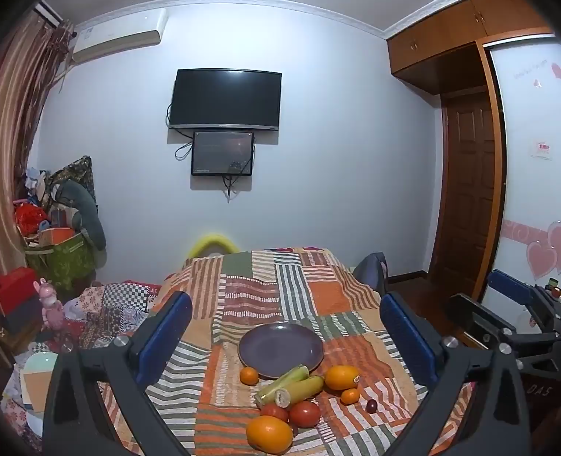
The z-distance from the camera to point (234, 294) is 67.0 cm.
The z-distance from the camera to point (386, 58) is 149.3 cm.
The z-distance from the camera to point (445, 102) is 159.6 cm.
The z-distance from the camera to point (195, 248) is 146.7 cm.
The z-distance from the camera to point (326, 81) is 144.1 cm.
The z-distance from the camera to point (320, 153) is 155.9 cm.
